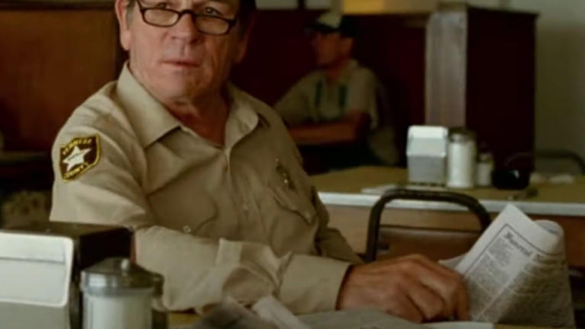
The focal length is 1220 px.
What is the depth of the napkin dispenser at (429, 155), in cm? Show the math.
Edge pixels: (427, 125), (427, 184)
Physical span ≈ 18.7 cm
Span in pixels = 184 − 125 = 59 px
Depth = focal length × physical span / span in pixels = 1220 × 18.7 / 59 = 386.7 cm
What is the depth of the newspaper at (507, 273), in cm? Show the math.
Edge pixels: (440, 262), (566, 262)
Physical span ≈ 17.7 cm
Span in pixels = 566 − 440 = 126 px
Depth = focal length × physical span / span in pixels = 1220 × 17.7 / 126 = 171.4 cm
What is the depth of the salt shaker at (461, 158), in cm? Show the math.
Edge pixels: (462, 128), (460, 189)
Physical span ≈ 19.0 cm
Span in pixels = √((462 − 460)² + (189 − 128)²) = 61 px
Depth = focal length × physical span / span in pixels = 1220 × 19.0 / 61 = 380.0 cm
